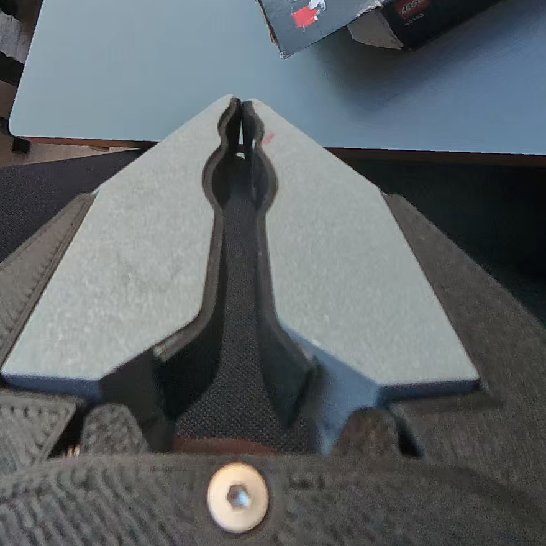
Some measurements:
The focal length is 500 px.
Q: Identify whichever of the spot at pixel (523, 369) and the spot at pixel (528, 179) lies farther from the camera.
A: spot at pixel (528, 179)
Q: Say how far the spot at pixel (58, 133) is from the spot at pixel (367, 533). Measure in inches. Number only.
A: 22.3
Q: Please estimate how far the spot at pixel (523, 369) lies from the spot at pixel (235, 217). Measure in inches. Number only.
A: 12.0
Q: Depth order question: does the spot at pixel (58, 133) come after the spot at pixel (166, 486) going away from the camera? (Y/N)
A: Y
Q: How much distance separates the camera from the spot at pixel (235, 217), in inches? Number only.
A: 14.4
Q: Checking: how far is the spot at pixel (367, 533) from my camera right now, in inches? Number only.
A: 2.2
